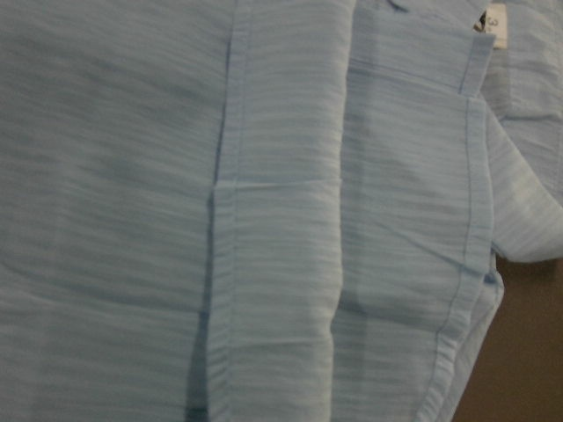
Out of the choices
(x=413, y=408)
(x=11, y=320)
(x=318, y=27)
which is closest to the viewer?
(x=11, y=320)

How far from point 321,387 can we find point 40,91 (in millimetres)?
153

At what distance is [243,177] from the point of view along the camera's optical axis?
161mm

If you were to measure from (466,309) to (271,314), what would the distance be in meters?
0.082

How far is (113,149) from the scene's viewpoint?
15.4cm

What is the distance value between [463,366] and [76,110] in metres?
0.183

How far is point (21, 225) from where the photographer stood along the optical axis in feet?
0.468

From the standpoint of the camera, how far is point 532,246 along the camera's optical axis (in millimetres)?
179

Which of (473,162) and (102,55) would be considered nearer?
(102,55)

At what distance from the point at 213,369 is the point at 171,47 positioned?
0.415ft

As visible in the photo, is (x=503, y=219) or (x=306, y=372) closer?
(x=306, y=372)

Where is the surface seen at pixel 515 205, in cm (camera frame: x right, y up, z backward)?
(10.3, 0.2, -18.0)

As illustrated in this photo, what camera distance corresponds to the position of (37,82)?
0.501ft

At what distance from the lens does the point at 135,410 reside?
0.138 metres

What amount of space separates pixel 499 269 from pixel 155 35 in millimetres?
176

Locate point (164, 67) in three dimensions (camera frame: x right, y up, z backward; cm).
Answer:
(-4.7, 5.7, -16.4)

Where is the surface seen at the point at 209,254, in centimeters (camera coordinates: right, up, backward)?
(-2.8, -1.7, -15.4)

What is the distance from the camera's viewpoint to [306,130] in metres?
0.170

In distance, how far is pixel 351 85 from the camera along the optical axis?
178mm

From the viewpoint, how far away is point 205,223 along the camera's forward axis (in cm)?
15.5

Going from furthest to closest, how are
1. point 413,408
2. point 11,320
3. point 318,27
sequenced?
point 318,27 > point 413,408 > point 11,320

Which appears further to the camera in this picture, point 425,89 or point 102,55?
point 425,89

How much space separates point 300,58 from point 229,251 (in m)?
0.088
